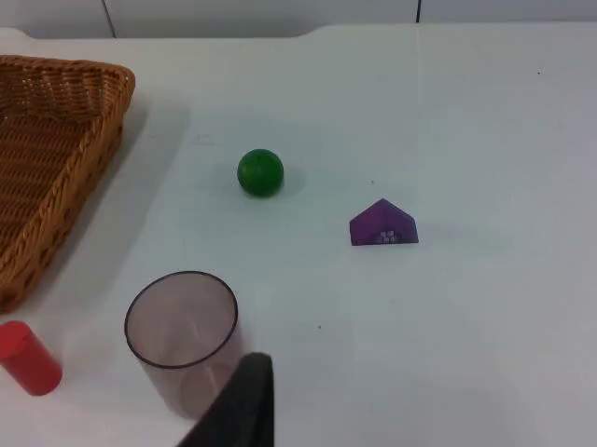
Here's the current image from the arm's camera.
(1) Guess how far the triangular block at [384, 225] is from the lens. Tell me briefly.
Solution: 0.476 metres from the camera.
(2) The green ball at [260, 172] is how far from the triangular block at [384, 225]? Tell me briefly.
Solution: roughly 0.127 metres
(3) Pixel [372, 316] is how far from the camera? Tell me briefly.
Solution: 0.455 metres from the camera.
